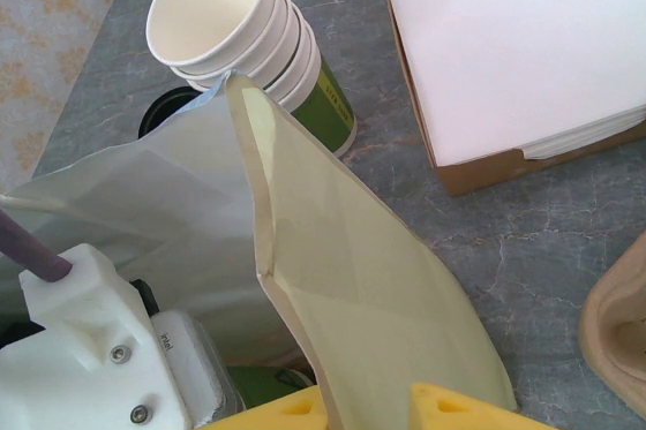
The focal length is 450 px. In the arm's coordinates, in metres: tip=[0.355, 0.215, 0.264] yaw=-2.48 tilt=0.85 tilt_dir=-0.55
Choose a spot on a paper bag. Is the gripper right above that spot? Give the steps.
Paper bag: at (346, 284)
Going straight down, the gripper lands at: (375, 403)
Gap right in the image: about -0.009 m
Gap up in the image: about 0.027 m
Image right, in the arm's axes = (cos(yaw), sin(yaw)) = (cos(-2.48), sin(-2.48)) = (-0.789, -0.614)
Image up, in the arm's axes = (-sin(yaw), cos(yaw)) = (0.614, -0.789)
Move = gap right * image right + gap up * image up = -0.009 * (-0.789, -0.614) + 0.027 * (0.614, -0.789) = (0.024, -0.016) m
Target = tip + move = (0.355, 0.215) + (0.024, -0.016) = (0.379, 0.199) m
Length of the move = sqrt(0.024^2 + (-0.016)^2) = 0.029 m
Lined up (within 0.02 m)? 0.029 >= 0.02, so no
